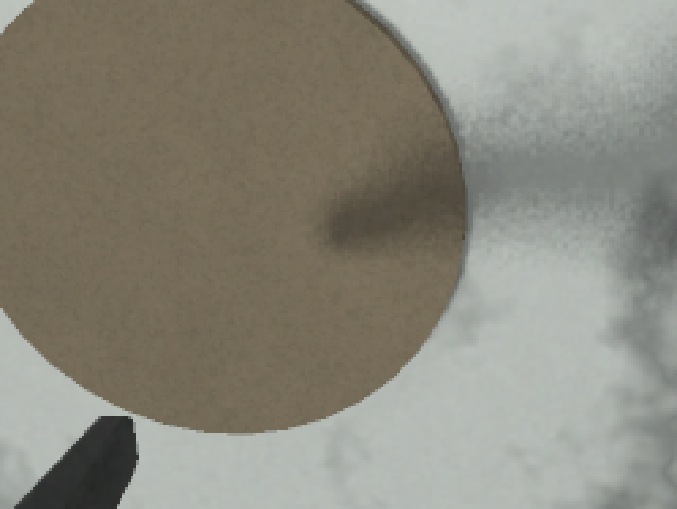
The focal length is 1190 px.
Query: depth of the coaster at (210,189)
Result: approx. 206 millimeters
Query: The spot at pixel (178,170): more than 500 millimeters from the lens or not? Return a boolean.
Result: false
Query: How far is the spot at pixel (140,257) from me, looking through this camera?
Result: approx. 213 millimeters
